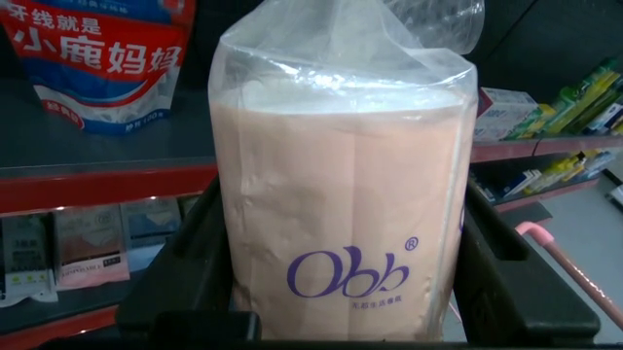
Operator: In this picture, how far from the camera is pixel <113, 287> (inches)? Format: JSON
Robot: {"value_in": 24}
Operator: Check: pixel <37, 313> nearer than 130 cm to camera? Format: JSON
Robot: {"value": true}
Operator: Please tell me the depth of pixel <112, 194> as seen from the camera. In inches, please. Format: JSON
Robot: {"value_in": 13}
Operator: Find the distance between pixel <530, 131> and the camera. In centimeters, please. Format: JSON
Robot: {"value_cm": 83}
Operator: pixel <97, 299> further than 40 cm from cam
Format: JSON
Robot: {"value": true}
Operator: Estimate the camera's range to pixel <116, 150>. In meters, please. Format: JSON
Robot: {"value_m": 0.35}
